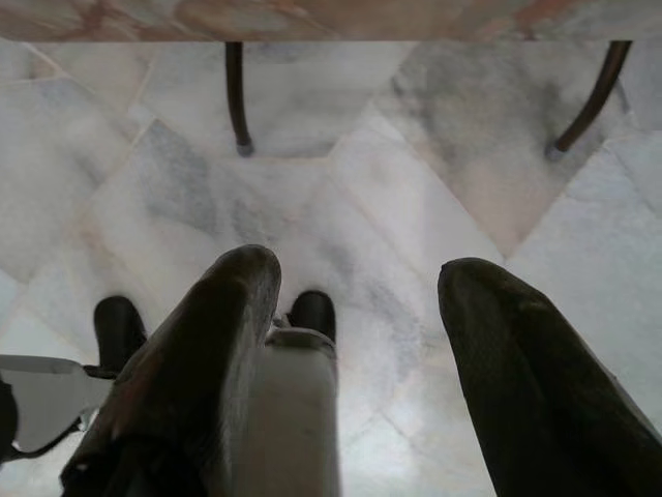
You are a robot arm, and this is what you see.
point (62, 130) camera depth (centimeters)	64.4
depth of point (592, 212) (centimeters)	62.7
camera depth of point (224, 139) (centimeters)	63.5
